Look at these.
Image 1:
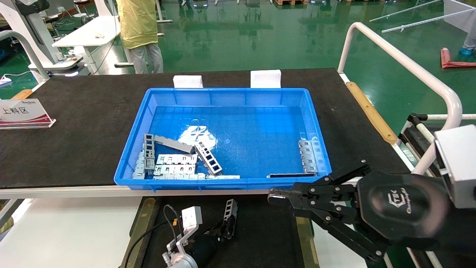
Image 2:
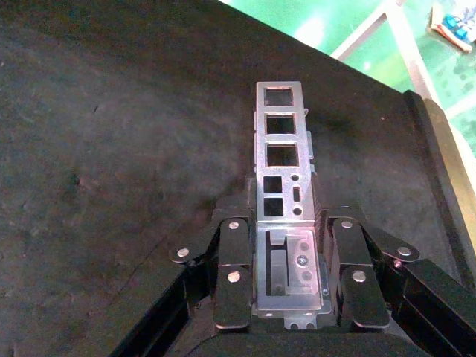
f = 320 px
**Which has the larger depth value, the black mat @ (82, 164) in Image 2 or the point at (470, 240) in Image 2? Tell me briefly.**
The point at (470, 240) in Image 2, it's more distant.

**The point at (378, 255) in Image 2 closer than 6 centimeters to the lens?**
no

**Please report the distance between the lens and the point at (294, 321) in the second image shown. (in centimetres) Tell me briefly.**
Looks like 13.3 centimeters.

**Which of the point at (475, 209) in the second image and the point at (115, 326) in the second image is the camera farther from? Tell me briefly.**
That's the point at (475, 209) in the second image.

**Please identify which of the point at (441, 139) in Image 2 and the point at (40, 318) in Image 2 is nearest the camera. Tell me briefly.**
The point at (40, 318) in Image 2 sits closer.

